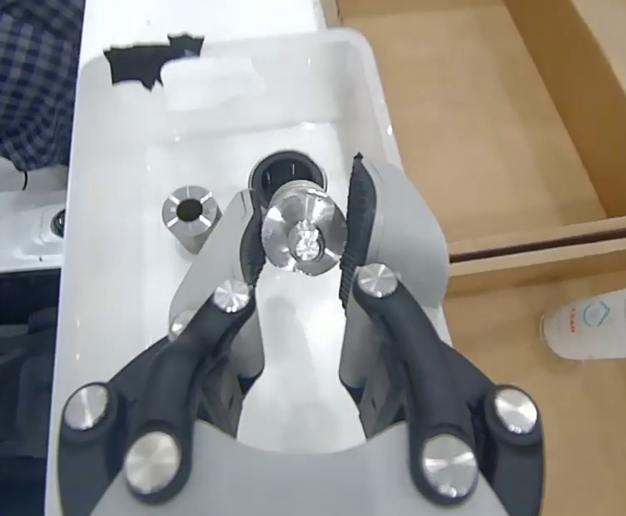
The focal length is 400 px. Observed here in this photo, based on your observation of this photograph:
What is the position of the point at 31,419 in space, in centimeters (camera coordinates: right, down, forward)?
(-39.4, 22.6, 57.7)

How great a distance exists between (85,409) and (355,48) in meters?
0.260

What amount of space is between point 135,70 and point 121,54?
0.014 metres

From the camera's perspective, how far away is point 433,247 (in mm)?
101

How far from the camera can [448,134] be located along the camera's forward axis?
34.3 centimetres

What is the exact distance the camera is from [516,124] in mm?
347

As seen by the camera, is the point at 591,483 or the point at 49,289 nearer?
the point at 591,483

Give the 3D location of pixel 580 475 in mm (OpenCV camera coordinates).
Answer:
(180, 148, 278)

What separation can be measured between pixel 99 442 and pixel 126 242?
272mm

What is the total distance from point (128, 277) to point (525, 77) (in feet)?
1.328

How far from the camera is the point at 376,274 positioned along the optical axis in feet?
0.304

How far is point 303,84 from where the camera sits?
0.296 metres

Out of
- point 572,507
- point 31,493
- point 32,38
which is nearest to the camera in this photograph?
point 572,507

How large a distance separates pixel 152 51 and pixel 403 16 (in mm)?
267

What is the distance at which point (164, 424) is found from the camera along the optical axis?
0.221 ft

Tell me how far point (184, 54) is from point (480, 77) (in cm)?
27.8

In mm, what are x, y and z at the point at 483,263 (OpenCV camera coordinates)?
(104, 4, 246)

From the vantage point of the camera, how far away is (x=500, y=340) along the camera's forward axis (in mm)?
300

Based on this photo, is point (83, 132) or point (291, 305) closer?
point (83, 132)

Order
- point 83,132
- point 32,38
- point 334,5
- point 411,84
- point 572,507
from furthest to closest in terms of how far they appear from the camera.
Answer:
point 32,38 → point 411,84 → point 334,5 → point 572,507 → point 83,132

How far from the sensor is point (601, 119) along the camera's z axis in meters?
0.308

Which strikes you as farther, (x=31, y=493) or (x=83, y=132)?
(x=31, y=493)

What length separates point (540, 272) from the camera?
0.274 meters
